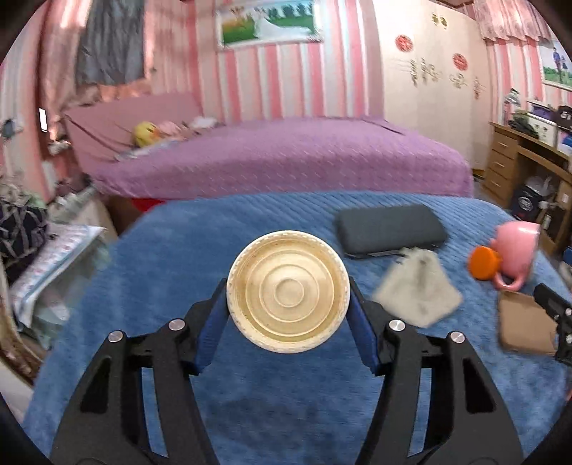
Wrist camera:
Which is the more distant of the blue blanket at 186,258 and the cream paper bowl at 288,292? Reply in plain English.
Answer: Probably the blue blanket.
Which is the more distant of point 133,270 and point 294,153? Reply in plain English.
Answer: Probably point 294,153.
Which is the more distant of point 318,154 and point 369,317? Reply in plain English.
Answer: Probably point 318,154.
